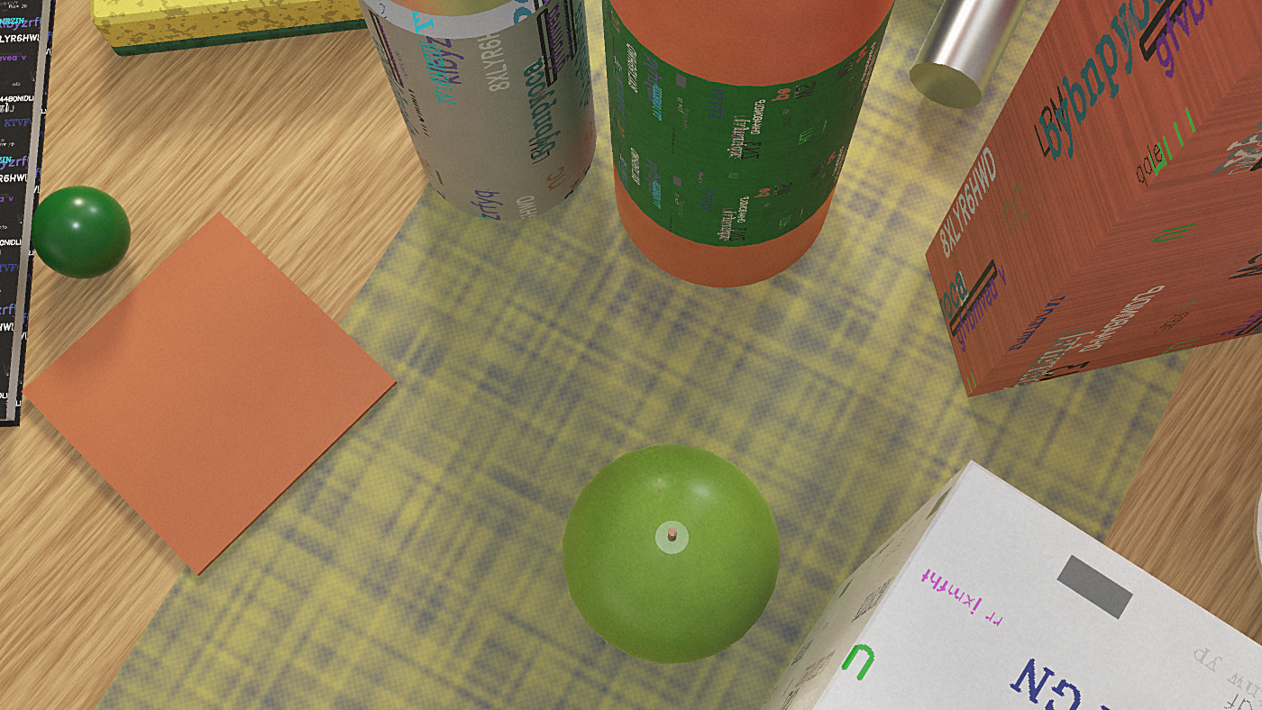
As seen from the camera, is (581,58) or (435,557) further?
(435,557)

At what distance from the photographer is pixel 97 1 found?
492 millimetres

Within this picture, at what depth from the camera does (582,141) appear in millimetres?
465

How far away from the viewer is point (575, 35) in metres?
0.402

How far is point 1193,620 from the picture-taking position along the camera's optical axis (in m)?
0.257

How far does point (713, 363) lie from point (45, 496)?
0.228 meters

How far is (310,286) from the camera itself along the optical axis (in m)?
0.489

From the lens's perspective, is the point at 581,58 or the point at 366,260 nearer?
the point at 581,58

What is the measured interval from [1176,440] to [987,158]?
136 mm

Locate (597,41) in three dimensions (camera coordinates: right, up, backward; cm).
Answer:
(-1.2, 11.4, -51.1)

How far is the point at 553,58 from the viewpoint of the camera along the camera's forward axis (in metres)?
0.396

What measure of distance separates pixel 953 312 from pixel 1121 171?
15.8 cm

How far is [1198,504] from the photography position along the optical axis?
462mm

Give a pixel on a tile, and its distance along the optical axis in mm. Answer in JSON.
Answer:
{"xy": [208, 391], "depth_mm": 474}

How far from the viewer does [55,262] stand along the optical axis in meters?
0.468

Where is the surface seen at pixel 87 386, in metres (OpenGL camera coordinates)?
(-0.184, -0.011, -0.476)

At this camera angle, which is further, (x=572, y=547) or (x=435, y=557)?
(x=435, y=557)

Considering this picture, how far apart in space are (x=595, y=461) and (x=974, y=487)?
21.8 cm
